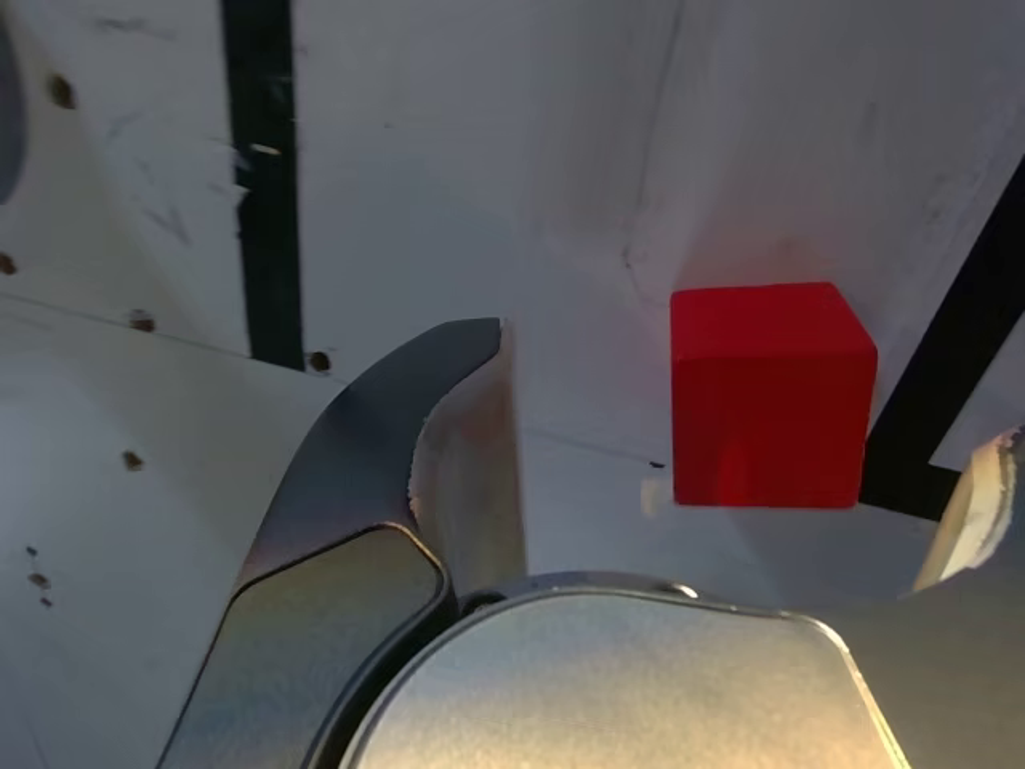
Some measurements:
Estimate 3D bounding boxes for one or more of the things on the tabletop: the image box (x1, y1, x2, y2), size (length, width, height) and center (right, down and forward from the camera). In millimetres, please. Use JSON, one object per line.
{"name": "red cube", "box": [671, 284, 878, 508], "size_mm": [37, 34, 48], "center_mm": [57, -1, 146]}

